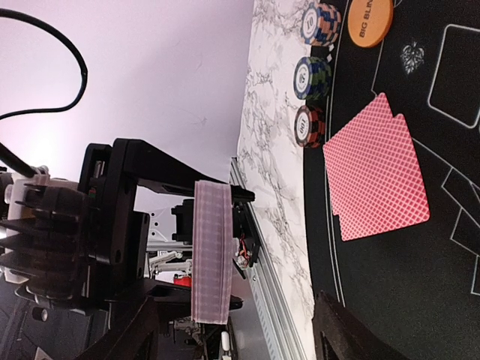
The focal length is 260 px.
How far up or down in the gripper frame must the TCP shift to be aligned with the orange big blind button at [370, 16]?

up by 12.7 centimetres

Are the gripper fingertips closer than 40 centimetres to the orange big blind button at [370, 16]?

yes

